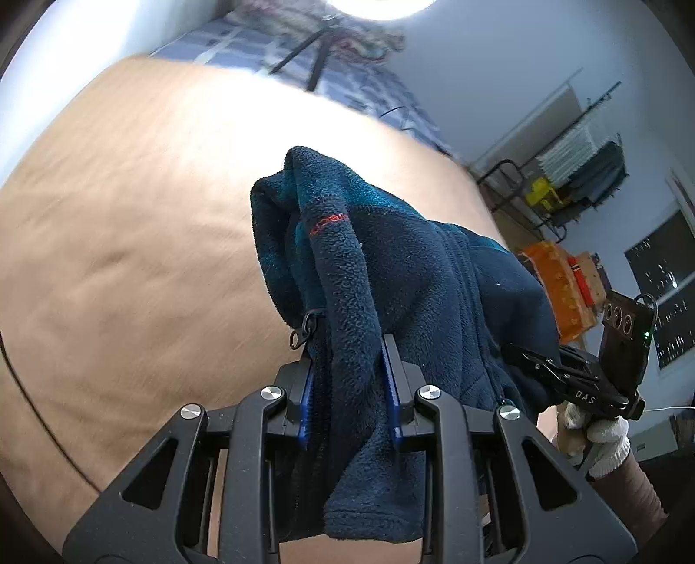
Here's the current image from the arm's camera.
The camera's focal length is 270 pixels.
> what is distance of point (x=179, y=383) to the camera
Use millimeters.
About 161 millimeters
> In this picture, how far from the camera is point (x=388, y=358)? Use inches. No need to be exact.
About 4 inches
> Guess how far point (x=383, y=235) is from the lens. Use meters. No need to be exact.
About 0.13 meters
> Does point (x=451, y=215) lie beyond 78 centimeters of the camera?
No
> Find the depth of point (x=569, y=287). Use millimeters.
About 1269 millimeters
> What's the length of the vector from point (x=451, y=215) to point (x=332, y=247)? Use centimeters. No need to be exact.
About 48 centimeters
